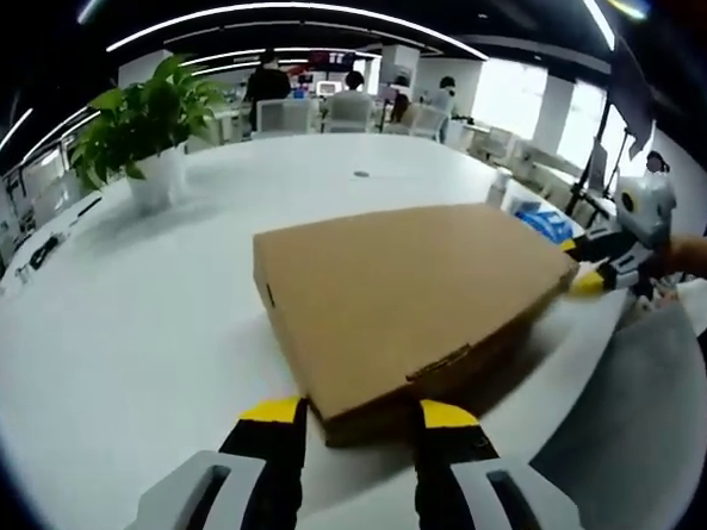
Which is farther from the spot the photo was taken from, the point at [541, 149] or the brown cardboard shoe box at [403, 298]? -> The point at [541, 149] is the more distant one.
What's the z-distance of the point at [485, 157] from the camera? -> It's about 3.77 metres away.
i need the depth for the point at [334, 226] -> 0.19 metres or so.
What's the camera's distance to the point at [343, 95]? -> Looks like 2.15 metres.
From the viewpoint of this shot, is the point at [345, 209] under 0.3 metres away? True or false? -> false
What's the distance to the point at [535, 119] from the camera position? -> About 3.08 metres from the camera.
